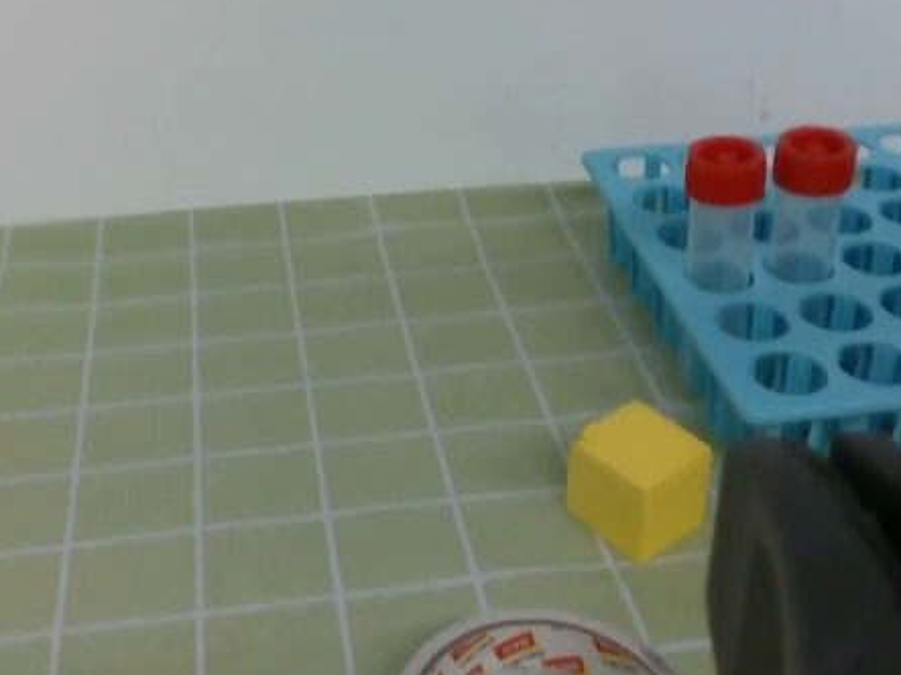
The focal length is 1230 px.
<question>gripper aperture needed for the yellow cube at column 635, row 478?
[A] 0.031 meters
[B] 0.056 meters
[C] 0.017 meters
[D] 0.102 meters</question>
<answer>[B] 0.056 meters</answer>
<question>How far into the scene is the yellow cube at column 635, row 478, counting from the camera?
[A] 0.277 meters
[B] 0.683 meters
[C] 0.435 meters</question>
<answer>[C] 0.435 meters</answer>
